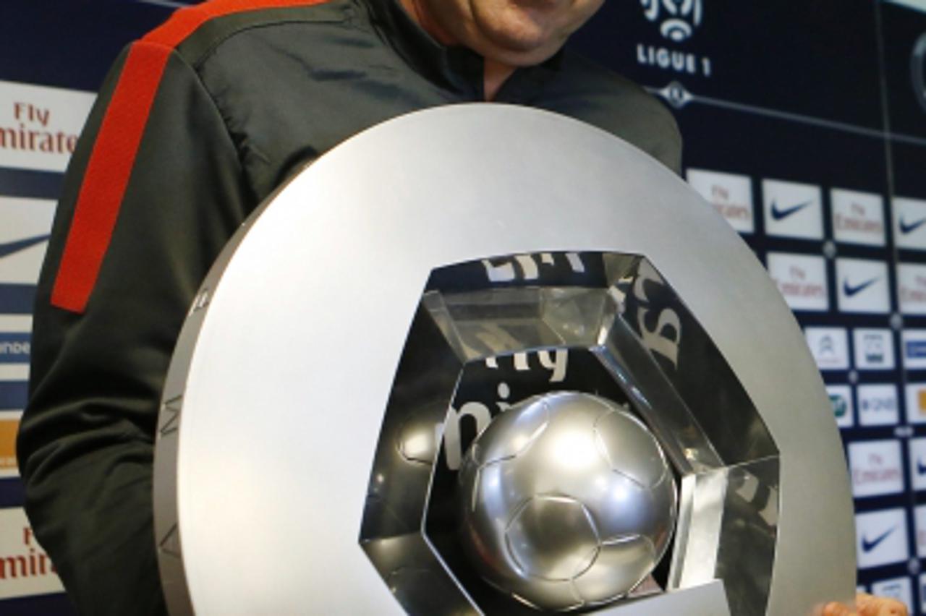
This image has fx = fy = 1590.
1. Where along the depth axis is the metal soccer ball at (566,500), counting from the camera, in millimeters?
About 1104 mm.
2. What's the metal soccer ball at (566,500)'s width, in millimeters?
About 156 mm.
